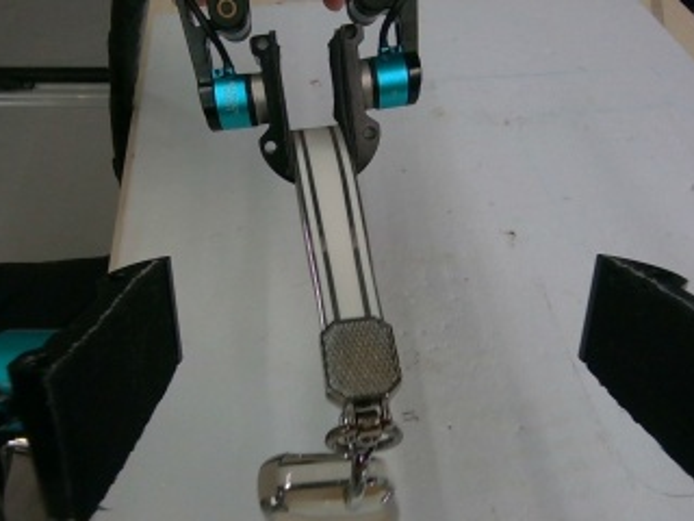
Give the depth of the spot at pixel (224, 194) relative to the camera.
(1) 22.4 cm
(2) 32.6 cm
2

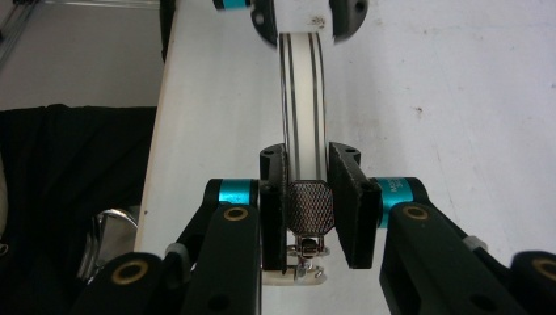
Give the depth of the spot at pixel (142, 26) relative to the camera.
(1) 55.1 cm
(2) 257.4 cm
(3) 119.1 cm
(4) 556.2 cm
3

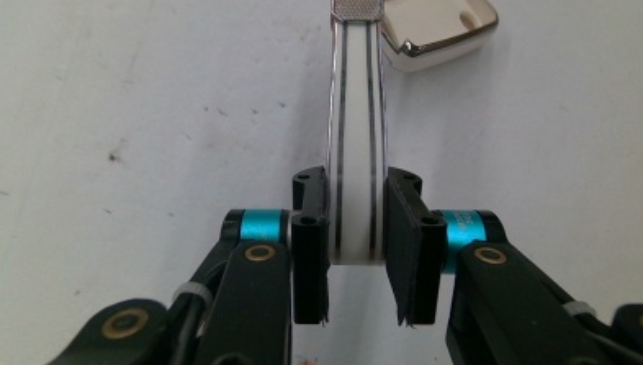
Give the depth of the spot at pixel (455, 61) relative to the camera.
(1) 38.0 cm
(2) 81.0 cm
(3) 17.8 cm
3

